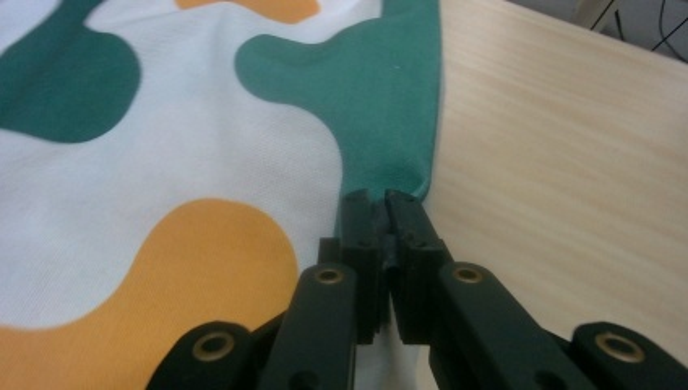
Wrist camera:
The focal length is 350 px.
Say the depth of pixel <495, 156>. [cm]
22.0 centimeters.
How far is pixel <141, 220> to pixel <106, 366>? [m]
0.069 meters.
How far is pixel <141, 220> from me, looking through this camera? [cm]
17.3 centimeters.
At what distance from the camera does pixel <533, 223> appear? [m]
0.198 meters.
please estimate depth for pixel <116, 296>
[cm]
14.8 centimeters.
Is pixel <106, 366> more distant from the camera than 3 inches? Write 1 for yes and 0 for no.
1
